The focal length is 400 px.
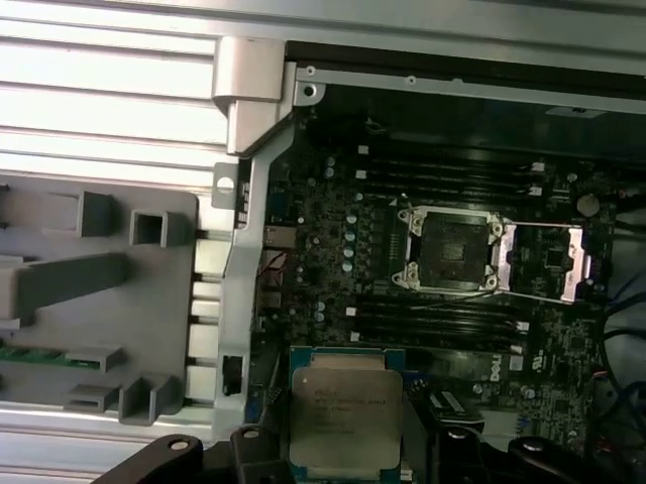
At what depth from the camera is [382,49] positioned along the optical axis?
19.4cm

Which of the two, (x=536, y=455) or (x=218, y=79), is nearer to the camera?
(x=536, y=455)

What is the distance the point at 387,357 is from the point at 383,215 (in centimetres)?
19.2

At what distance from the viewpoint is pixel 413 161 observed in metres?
0.345

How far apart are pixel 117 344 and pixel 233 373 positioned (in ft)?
0.719

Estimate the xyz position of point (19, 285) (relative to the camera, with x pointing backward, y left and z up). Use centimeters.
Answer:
(-22.6, 17.3, -2.2)

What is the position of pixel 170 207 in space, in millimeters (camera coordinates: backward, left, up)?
(-361, 137, 36)

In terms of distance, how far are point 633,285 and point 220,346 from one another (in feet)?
1.248

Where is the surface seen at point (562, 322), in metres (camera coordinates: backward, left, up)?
(-0.356, -0.216, -0.067)

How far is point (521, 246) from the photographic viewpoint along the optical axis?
35.2 cm

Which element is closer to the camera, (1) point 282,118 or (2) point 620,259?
(1) point 282,118

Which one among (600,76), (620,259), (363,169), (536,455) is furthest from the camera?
(620,259)

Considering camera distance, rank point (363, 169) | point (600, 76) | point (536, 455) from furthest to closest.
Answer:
point (363, 169), point (600, 76), point (536, 455)

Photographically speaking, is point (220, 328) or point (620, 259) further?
point (620, 259)

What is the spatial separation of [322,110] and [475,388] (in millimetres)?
273

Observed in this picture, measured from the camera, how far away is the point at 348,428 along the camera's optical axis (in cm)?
15.2

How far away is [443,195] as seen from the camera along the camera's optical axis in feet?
1.139

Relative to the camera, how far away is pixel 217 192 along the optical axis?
21.3 centimetres

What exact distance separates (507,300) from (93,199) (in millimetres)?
368

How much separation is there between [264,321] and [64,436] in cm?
23.4

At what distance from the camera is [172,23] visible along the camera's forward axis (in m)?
0.358

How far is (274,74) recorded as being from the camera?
0.194 m

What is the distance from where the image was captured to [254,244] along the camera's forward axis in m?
0.213
